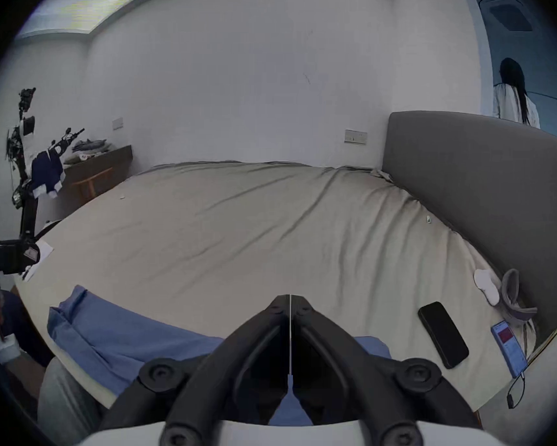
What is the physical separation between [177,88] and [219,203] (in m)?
1.216

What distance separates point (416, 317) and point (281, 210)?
20.42 inches

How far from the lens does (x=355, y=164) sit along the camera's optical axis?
1.320 metres

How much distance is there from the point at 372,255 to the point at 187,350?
18.06 inches

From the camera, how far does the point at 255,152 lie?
1.340 meters

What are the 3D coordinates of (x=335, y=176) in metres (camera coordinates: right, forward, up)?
(0.353, 1.086, 0.290)

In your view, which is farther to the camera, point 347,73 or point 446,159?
point 347,73

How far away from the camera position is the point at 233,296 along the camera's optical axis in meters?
0.336

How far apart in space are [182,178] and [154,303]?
0.882 meters

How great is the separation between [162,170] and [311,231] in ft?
4.228

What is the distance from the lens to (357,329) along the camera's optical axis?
0.882 ft

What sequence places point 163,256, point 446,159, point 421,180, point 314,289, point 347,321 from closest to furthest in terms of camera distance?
point 347,321
point 314,289
point 163,256
point 446,159
point 421,180

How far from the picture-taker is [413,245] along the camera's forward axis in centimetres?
46.7

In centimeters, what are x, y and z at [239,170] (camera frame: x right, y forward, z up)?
(-25.3, 115.2, 34.0)

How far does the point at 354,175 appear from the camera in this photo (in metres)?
1.137

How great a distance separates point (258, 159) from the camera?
1369 millimetres

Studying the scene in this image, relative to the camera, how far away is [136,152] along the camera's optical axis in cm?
136.4

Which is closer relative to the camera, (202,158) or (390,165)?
(390,165)

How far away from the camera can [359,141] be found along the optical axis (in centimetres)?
122.4

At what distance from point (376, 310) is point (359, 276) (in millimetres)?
96

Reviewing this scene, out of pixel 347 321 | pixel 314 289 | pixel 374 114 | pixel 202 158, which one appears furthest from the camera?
pixel 202 158

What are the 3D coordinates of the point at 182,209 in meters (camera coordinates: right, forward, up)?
(-0.369, 0.649, 0.049)

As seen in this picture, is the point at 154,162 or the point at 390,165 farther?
the point at 154,162
